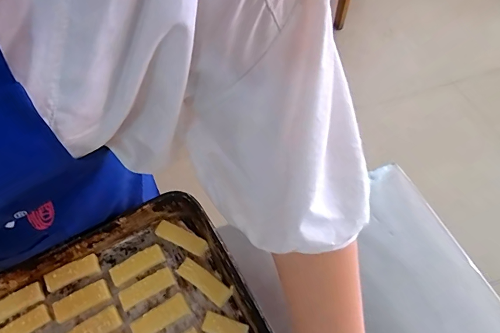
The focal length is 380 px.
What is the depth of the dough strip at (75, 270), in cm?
50.1
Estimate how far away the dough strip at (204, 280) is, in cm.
47.7
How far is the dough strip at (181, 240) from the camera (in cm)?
51.4
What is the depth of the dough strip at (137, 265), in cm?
50.0
